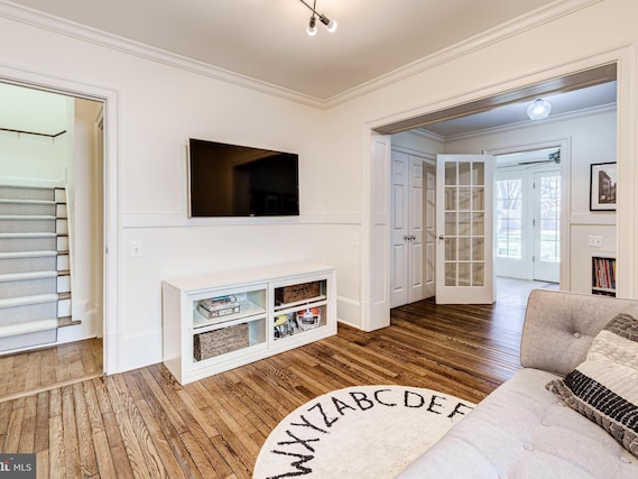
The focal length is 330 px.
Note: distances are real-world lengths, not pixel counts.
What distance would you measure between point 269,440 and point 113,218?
1.89 metres

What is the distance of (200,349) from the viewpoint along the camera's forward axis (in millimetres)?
2466

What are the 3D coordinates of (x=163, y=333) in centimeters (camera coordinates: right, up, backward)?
(-126, -76, -267)

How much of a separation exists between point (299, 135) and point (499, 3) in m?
2.04

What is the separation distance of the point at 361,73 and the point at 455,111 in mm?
917

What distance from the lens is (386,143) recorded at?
3.46 metres

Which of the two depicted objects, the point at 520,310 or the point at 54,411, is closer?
the point at 54,411

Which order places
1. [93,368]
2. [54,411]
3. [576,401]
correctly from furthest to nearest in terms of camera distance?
[93,368] > [54,411] > [576,401]

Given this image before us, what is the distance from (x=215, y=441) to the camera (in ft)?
5.74

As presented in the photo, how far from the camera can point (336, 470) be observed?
59.9 inches

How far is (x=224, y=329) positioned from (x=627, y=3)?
3.27 meters

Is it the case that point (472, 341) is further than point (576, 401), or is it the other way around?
point (472, 341)

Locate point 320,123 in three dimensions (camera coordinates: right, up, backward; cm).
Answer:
(1, 131, -376)

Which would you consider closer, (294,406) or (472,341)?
(294,406)

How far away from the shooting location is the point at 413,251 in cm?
459

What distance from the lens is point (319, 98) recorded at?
11.9ft

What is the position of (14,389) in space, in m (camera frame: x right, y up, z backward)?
(-2.05, -1.01, -2.22)

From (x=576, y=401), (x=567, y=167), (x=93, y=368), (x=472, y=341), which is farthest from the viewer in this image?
(x=567, y=167)

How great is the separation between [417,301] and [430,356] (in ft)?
6.35

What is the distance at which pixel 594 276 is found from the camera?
355 cm

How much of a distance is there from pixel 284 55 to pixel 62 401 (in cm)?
292

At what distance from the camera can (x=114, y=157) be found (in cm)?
245

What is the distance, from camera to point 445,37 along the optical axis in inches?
95.2
